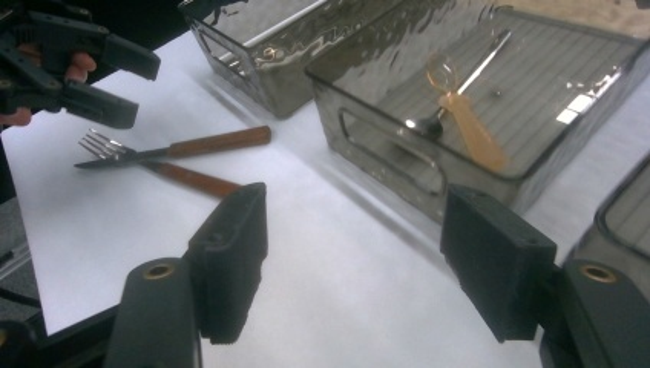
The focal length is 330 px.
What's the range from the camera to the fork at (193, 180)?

From the lens, the fork at (193, 180) is about 279 mm away.

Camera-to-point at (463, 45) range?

The depth of the point at (463, 45) is 324 mm.

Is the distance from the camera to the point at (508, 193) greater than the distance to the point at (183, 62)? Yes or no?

No.

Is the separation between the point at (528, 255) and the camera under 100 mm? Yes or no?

Yes.

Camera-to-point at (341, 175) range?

The distance between the lens and the point at (341, 175) is 262 mm.

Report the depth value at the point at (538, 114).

The estimated depth of the point at (538, 114) from the camera is 256 mm.

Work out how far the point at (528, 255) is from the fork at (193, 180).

The distance of the point at (528, 255) from the fork at (193, 180) is about 260 mm.

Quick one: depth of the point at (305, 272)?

The camera is separated from the point at (305, 272) by 219 mm.

